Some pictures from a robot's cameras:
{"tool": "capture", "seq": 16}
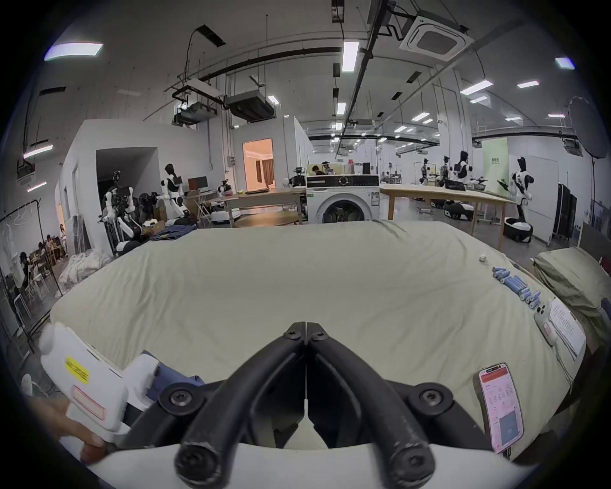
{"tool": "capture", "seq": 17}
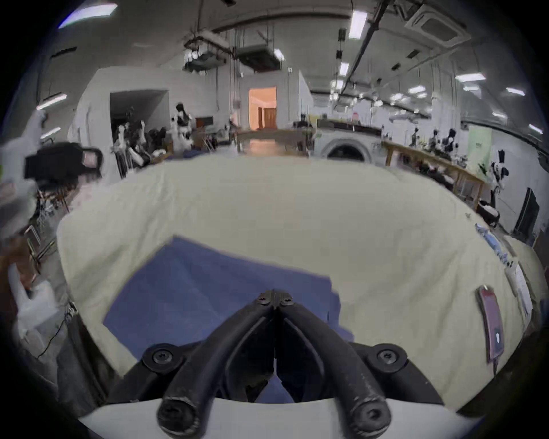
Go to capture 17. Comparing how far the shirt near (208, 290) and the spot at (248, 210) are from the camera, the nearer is the shirt near (208, 290).
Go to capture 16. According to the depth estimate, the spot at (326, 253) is 0.62 meters from the camera.
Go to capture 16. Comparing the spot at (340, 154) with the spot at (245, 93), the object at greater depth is the spot at (340, 154).
